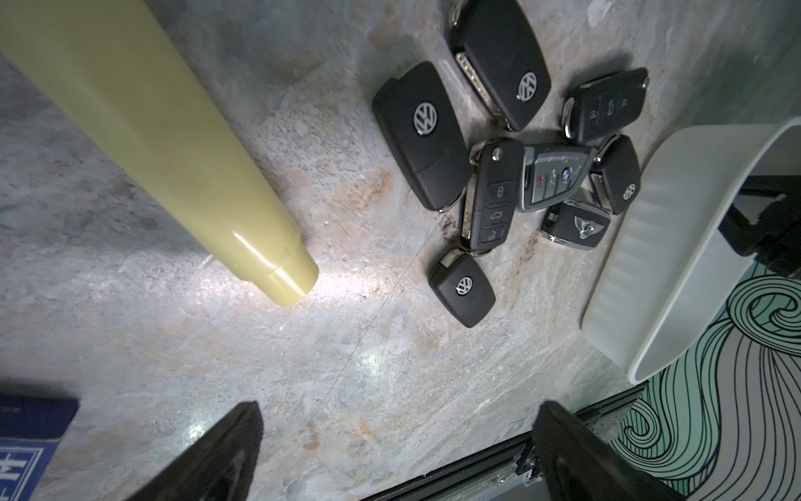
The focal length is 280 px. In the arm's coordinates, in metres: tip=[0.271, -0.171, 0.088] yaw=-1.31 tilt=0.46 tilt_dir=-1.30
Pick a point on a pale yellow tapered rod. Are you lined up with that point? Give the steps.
Pale yellow tapered rod: pixel (96, 53)
Spot straight below the gripper: (332, 289)
Error right in the picture ≈ -0.056 m
Error up in the picture ≈ 0.098 m
Picture right, in the arm's axes = (cos(yaw), sin(yaw)) = (cos(-1.31), sin(-1.31)) = (0.258, -0.966)
Picture up, in the arm's axes = (-sin(yaw), cos(yaw)) = (0.966, 0.258)
Move = error right * picture right + error up * picture up = -0.056 * (0.258, -0.966) + 0.098 * (0.966, 0.258) = (0.080, 0.079) m
Goal = tip + move = (0.271, -0.171) + (0.080, 0.079) = (0.351, -0.092) m
Length of the move = sqrt(0.080^2 + 0.079^2) = 0.112 m
Lined up (within 0.02 m)? 0.112 >= 0.02, so no
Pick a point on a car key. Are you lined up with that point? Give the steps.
Car key: pixel (413, 108)
Spot straight below the gripper: (332, 289)
Error right in the picture ≈ 0.039 m
Error up in the picture ≈ 0.086 m
Picture right, in the arm's axes = (cos(yaw), sin(yaw)) = (cos(-1.31), sin(-1.31)) = (0.258, -0.966)
Picture up, in the arm's axes = (-sin(yaw), cos(yaw)) = (0.966, 0.258)
Move = error right * picture right + error up * picture up = 0.039 * (0.258, -0.966) + 0.086 * (0.966, 0.258) = (0.093, -0.015) m
Goal = tip + move = (0.271, -0.171) + (0.093, -0.015) = (0.364, -0.186) m
Length of the move = sqrt(0.093^2 + (-0.015)^2) = 0.094 m
Lined up (within 0.02 m)? 0.094 >= 0.02, so no
